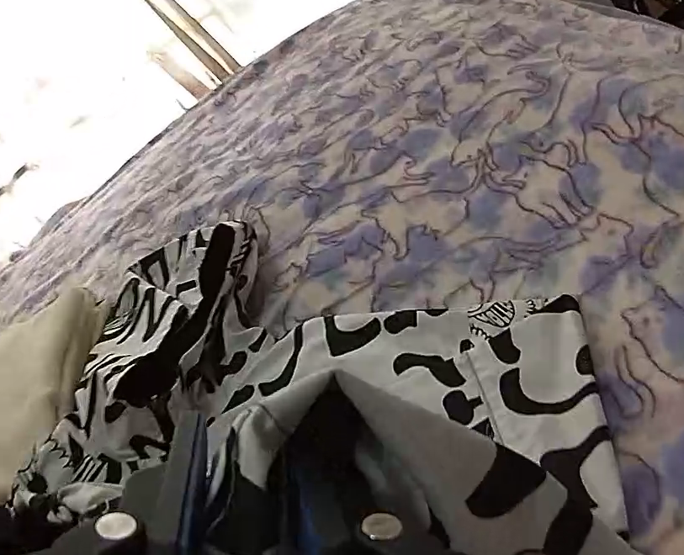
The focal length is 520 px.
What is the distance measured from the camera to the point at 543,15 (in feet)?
1.856

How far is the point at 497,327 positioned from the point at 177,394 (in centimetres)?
27.2

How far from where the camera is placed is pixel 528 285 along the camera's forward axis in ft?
1.192

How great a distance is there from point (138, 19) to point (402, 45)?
2.441ft

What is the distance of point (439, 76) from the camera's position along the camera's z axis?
608 mm

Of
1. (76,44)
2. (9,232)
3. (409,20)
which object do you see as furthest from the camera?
(9,232)

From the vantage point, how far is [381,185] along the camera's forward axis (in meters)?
0.546

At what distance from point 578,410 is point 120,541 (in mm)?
262

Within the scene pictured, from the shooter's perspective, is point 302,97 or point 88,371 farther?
point 302,97

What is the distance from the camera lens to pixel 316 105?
76.0 centimetres

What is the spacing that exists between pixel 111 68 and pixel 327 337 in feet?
3.602

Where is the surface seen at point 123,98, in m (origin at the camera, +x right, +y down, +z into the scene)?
(-0.560, -0.481, 1.216)

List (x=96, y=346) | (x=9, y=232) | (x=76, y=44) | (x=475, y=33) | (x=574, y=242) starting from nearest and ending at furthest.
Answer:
(x=574, y=242) → (x=96, y=346) → (x=475, y=33) → (x=76, y=44) → (x=9, y=232)

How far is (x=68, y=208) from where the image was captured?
1300 millimetres

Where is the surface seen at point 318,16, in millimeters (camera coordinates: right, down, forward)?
(-35, -650, 1172)

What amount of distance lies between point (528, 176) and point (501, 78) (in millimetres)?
167

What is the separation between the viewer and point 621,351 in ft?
0.930

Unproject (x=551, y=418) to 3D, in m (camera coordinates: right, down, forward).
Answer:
(0.124, 0.078, 0.273)

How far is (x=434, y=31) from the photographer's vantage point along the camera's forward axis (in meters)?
0.697

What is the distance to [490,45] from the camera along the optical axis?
0.585m

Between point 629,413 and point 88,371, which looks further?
point 88,371

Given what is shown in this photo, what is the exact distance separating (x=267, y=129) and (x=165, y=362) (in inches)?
19.28
